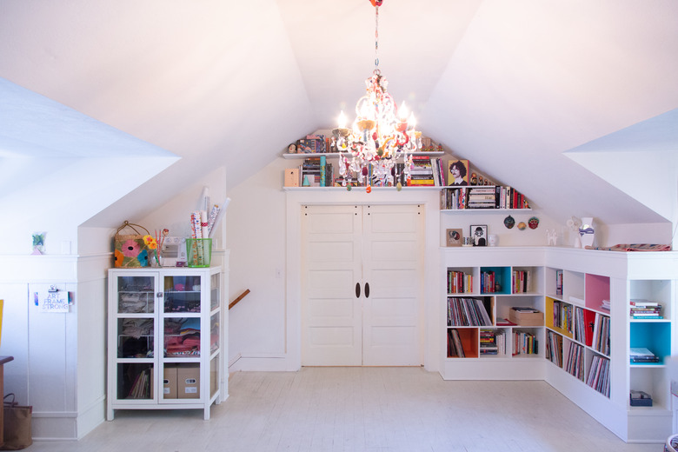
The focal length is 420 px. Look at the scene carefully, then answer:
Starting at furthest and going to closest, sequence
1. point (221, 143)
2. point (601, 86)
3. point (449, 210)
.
point (449, 210) → point (221, 143) → point (601, 86)

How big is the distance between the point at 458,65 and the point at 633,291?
86.6 inches

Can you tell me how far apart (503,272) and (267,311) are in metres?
2.72

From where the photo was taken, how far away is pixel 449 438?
3.20 metres

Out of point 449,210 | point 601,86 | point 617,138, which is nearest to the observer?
point 601,86

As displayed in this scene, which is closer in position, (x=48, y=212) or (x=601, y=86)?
(x=601, y=86)

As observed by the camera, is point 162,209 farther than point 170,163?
Yes

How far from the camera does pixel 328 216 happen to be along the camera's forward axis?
496cm

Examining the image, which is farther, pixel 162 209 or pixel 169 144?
pixel 162 209

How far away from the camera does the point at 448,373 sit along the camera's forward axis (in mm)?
4492

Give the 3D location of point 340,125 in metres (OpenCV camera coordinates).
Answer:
(0.01, -0.54, 2.28)

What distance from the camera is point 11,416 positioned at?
9.73 ft

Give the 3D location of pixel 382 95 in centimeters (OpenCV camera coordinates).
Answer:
(22, -66, 212)

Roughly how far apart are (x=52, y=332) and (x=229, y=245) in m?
2.03

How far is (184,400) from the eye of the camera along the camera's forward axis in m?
3.48

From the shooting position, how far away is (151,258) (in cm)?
362

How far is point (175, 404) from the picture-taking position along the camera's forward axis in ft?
11.4

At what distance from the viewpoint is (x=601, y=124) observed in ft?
8.23

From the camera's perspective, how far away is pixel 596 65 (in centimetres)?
207

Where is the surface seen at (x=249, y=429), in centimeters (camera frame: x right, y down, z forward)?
(-71, 162, 334)

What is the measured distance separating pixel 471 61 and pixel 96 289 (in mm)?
3278

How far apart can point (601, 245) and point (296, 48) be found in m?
3.39

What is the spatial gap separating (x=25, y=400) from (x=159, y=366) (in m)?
0.91
